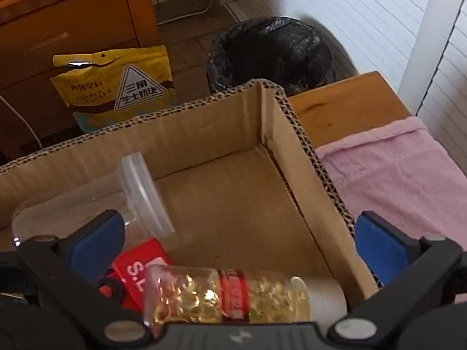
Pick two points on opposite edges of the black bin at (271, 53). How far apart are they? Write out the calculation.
Actual size ≈ 26.5 cm
Opposite edges: (209, 53), (332, 57)
Size in pixels = √((332 − 209)² + (57 − 53)²) = 123 px
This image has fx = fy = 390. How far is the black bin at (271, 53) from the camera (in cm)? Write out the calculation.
Distance = focal length × actual size / size in pixels = 390 × 26.5 / 123 = 84.0 cm
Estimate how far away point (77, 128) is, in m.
0.90
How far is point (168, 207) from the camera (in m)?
0.25
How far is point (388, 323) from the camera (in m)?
0.06
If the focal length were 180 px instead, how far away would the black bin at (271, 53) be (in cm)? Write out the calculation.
Distance = focal length × actual size / size in pixels = 180 × 26.5 / 123 = 38.8 cm
